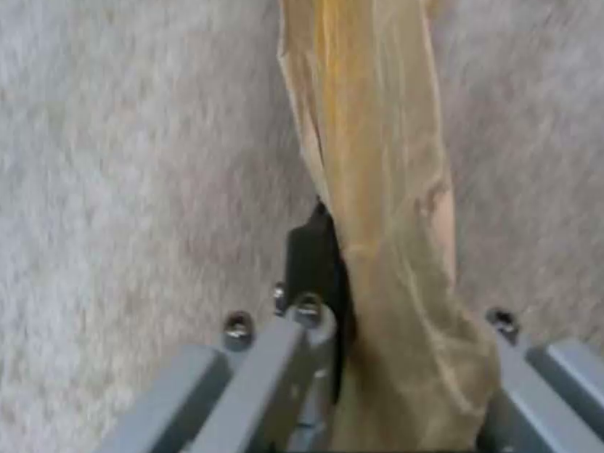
spatial distance point (592, 253) to point (231, 231) (meters) = 0.150
spatial distance point (568, 215) to point (570, 78) (meters) = 0.044
spatial distance point (88, 305) to point (562, 124) (meters) = 0.220
more distant: point (88, 305) or point (570, 78) = point (88, 305)
depth to point (562, 124) (meters) = 0.143
